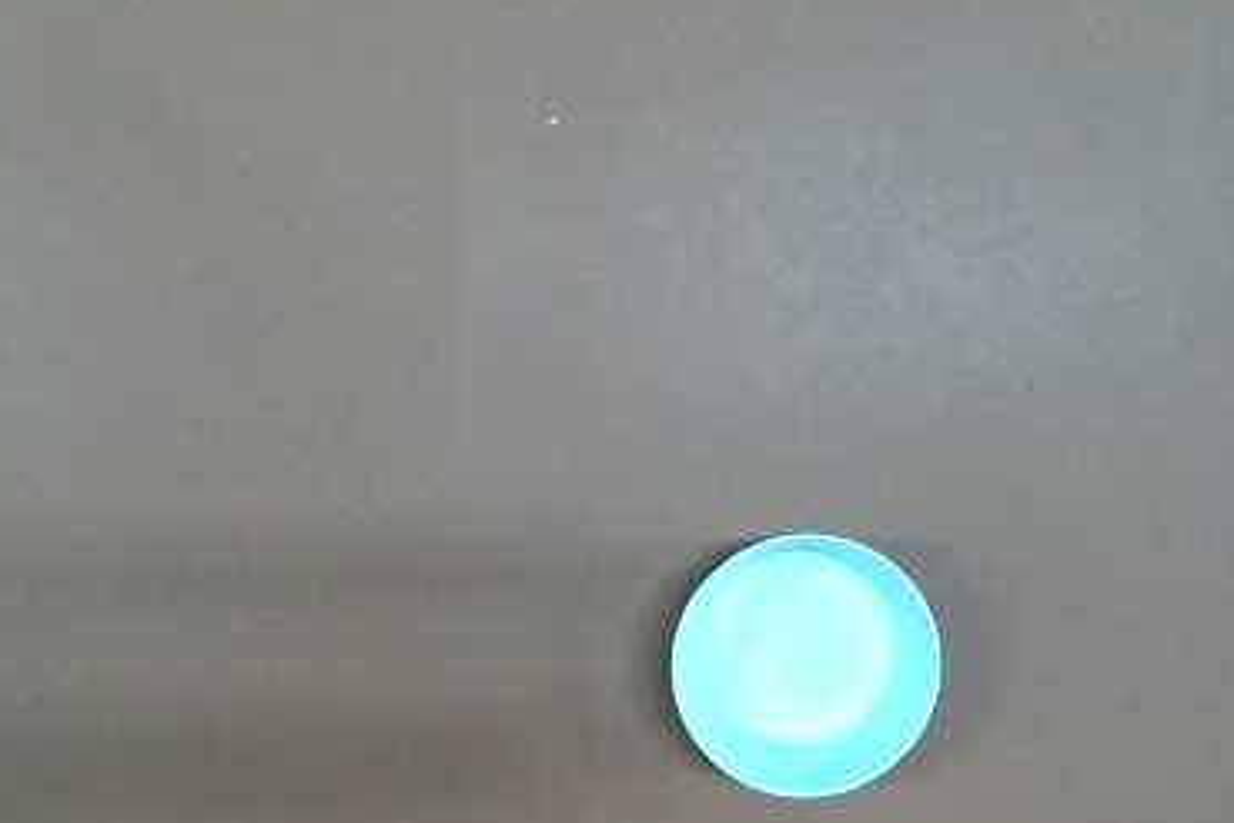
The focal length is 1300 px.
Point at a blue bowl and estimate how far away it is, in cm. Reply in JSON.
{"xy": [807, 667], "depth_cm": 61.3}
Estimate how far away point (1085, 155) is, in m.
0.592
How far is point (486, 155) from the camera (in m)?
0.602
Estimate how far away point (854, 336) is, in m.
0.606
